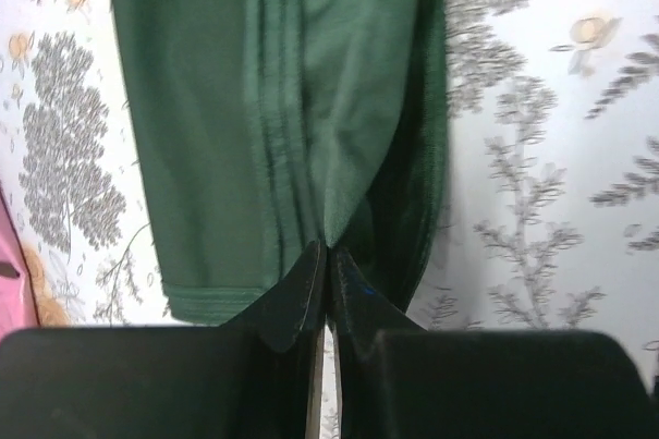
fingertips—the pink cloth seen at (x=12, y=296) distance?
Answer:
0.266 m
